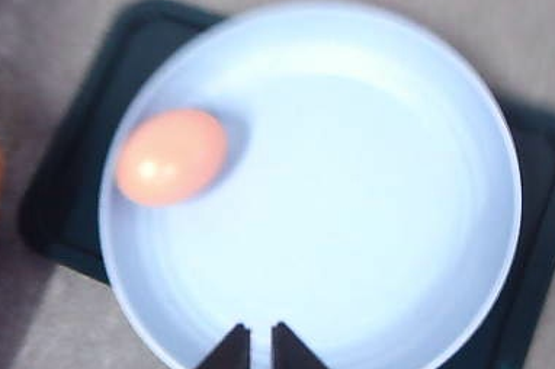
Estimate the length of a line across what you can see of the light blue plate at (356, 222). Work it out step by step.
Real size ≈ 19.8 cm
Opposite edges: (99, 215), (518, 191)
Size in pixels = √((518 - 99)² + (215 - 191)²) = 420 px
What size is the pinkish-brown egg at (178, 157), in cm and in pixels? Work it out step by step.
Real size ≈ 5.3 cm
Opposite edges: (118, 157), (224, 157)
Size in pixels = 224 - 118 = 106 px
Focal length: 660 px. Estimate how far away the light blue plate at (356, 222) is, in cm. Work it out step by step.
Distance from the camera = focal length · real size / size in pixels = 660 · 19.8 / 420 = 31.1 cm
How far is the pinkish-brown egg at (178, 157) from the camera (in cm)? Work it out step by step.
Distance from the camera = focal length · real size / size in pixels = 660 · 5.3 / 106 = 33.0 cm
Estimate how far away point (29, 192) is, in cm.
36.5
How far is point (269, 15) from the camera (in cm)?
34.1
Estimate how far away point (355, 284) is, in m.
0.318
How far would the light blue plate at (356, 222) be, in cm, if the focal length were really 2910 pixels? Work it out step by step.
Distance from the camera = focal length · real size / size in pixels = 2910 · 19.8 / 420 = 137.2 cm
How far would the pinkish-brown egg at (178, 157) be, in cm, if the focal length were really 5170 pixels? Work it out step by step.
Distance from the camera = focal length · real size / size in pixels = 5170 · 5.3 / 106 = 258.5 cm
